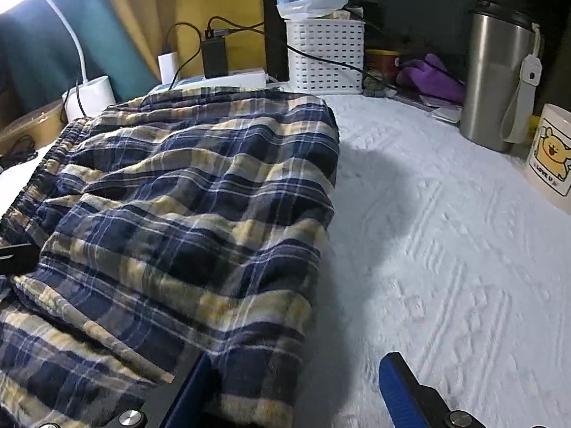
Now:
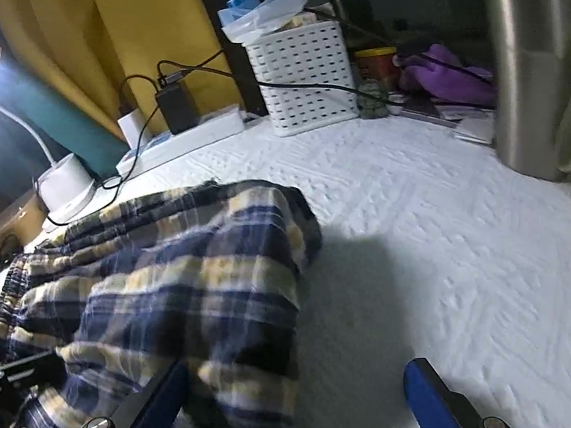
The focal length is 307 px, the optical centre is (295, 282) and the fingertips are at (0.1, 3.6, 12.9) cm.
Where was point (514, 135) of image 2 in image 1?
[473, 117]
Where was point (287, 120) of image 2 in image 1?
[308, 84]
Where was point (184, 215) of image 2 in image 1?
[255, 101]
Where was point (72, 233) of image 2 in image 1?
[151, 99]
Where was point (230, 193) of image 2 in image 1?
[290, 97]
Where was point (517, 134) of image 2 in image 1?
[476, 117]
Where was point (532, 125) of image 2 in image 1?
[487, 111]
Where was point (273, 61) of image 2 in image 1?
[311, 38]
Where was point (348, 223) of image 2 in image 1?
[355, 143]
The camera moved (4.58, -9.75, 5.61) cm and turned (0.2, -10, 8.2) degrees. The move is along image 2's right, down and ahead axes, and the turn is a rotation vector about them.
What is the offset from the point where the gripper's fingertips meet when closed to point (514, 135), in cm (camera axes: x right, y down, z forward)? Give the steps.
Same point in image 1: (473, 117)
Lens distortion: too large to triangulate
Depth by eye ≈ 16.2 cm
Right of the camera ≈ 16.0 cm
Down from the camera ≈ -10.8 cm
Offset = (right, down, depth) - fingertips = (16.0, -10.8, 16.2) - (0.1, 3.6, 12.9) = (15.9, -14.4, 3.3) cm
Is that point where the fingertips would close? no
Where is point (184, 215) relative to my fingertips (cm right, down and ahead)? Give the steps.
Same point in image 1: (255, 101)
Lens distortion: too large to triangulate
Depth by eye ≈ 14.7 cm
Right of the camera ≈ -5.7 cm
Down from the camera ≈ -3.4 cm
Offset = (right, down, depth) - fingertips = (-5.7, -3.4, 14.7) - (0.1, 3.6, 12.9) = (-5.8, -7.0, 1.8) cm
Is that point where the fingertips would close? no
